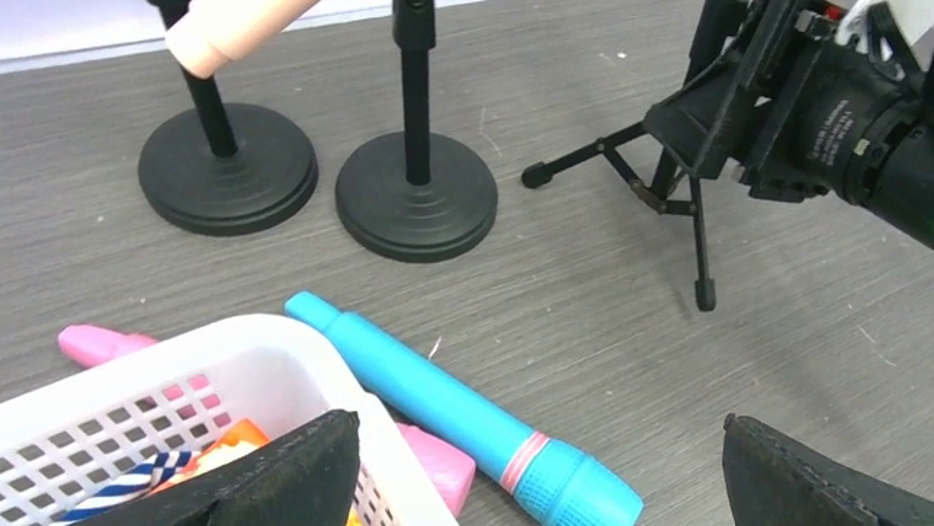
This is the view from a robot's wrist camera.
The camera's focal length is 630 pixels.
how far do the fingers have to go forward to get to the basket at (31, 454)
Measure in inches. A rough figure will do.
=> 2 inches
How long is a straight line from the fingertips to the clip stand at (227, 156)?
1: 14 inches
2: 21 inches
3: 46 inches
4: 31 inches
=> 1
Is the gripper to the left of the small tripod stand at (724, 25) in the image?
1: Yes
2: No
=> 1
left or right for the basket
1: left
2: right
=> 1
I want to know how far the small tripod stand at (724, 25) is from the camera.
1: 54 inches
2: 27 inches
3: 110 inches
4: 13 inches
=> 4
